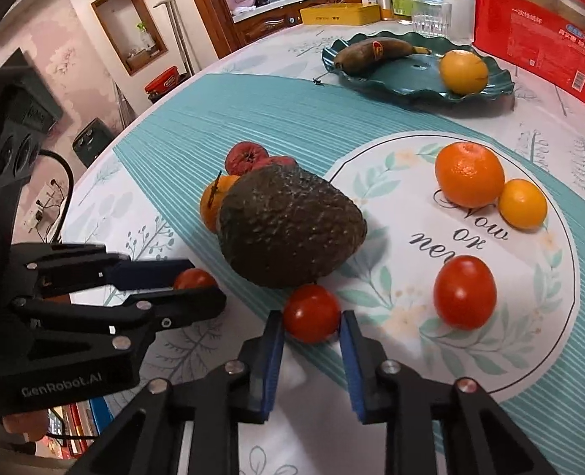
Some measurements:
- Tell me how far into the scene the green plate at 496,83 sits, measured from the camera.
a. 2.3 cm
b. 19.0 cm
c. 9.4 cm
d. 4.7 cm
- b.
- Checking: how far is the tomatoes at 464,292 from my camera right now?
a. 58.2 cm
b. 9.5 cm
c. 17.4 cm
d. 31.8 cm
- b.
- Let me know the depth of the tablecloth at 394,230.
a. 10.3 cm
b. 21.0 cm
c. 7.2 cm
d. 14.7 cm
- d.
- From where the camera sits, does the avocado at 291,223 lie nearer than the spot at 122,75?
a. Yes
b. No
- a.
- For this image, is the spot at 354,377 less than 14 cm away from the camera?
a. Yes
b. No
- a.
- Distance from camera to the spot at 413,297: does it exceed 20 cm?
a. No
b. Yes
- a.
